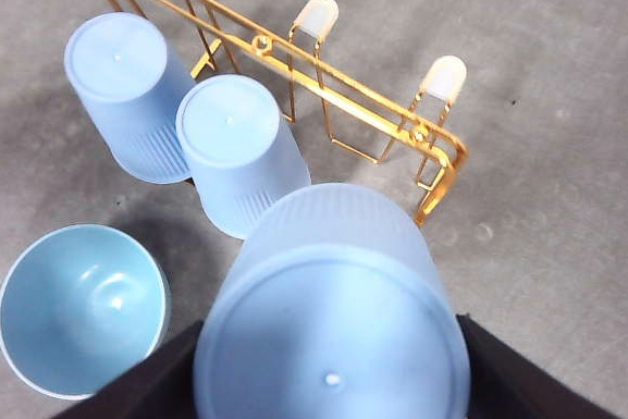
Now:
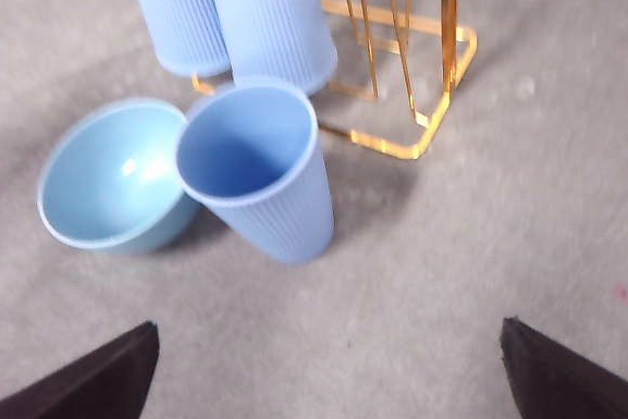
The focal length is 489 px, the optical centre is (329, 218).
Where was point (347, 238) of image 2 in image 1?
hidden
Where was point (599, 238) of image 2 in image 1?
hidden
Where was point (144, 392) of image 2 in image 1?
on the gripper
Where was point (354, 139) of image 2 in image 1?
hidden
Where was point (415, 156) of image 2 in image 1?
hidden
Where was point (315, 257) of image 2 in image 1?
hidden
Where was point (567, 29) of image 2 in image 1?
[540, 169]
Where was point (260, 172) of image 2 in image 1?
hidden
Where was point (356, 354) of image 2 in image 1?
out of view
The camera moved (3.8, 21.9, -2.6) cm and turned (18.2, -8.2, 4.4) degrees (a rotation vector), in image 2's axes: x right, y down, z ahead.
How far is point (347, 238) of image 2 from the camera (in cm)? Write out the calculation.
Match in image 1: hidden, so can't triangulate
Depth by eye ≈ 34.8 cm
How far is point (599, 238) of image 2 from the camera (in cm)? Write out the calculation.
Match in image 1: hidden, so can't triangulate
Depth by eye ≈ 30.9 cm
